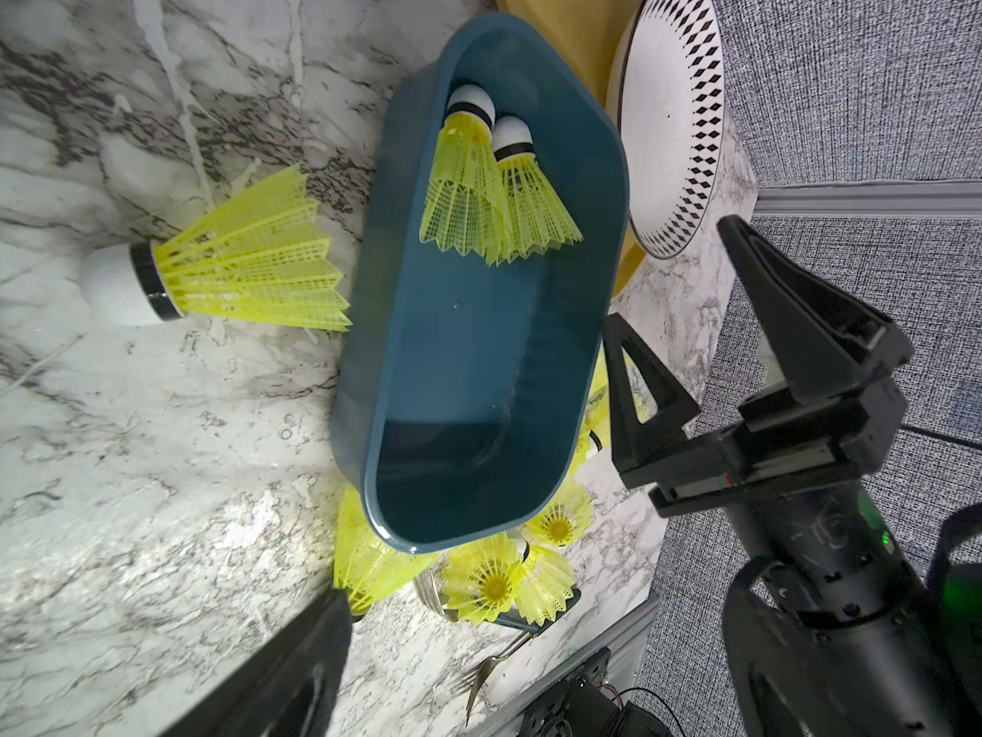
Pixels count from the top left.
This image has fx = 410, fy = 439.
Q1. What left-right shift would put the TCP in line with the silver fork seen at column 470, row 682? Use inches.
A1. left: 2.2 inches

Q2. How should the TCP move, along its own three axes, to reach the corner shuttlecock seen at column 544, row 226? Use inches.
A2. right: 0.4 inches, up: 2.0 inches, forward: 7.7 inches

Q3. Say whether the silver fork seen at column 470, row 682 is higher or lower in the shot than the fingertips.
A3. lower

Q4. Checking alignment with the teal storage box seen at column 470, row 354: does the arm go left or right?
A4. left

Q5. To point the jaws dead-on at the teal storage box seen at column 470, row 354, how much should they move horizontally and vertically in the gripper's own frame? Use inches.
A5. left: 1.6 inches, down: 1.2 inches

